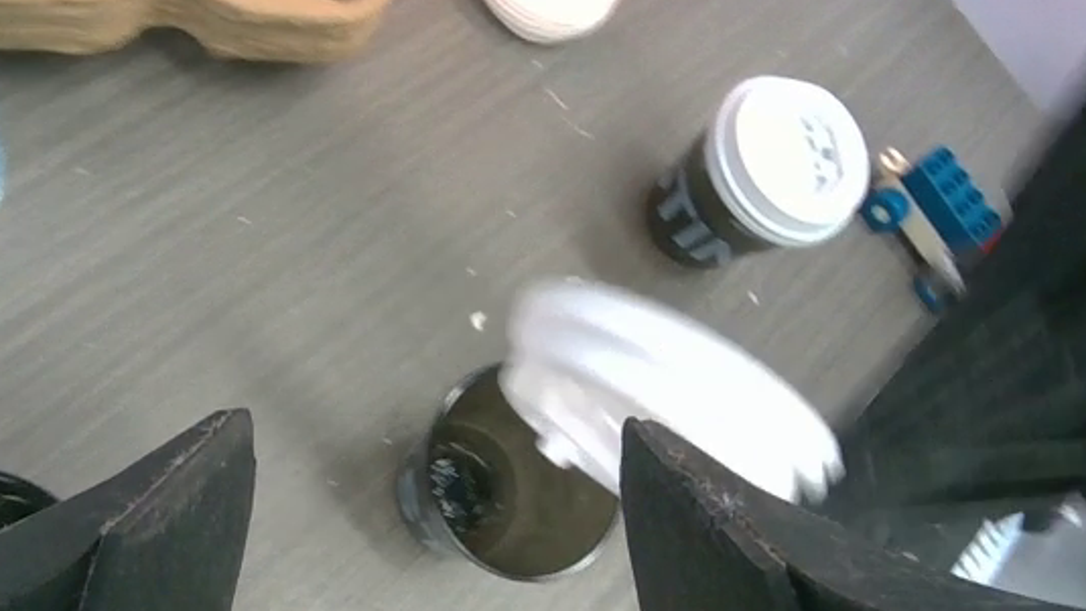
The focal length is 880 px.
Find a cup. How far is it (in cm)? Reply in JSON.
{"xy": [762, 191], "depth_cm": 42.5}
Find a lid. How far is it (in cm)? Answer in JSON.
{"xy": [612, 360], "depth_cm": 19.9}
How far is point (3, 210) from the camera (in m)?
0.401
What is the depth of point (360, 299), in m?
0.449
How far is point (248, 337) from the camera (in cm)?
42.3
